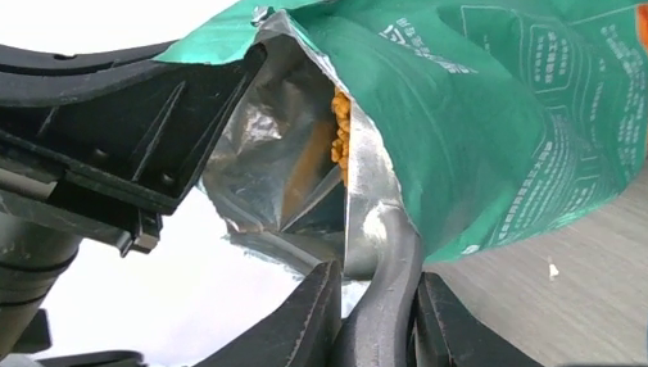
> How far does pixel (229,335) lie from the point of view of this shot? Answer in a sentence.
It's about 34.4 in away.
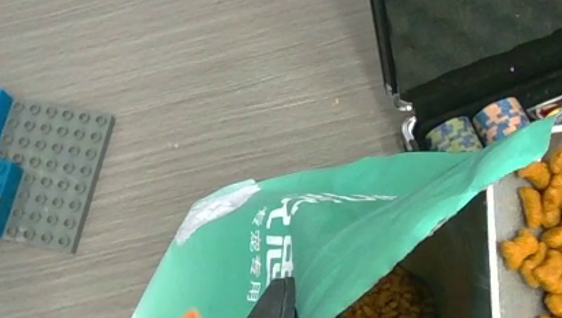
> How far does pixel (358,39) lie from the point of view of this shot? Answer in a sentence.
It's about 21.8 in away.
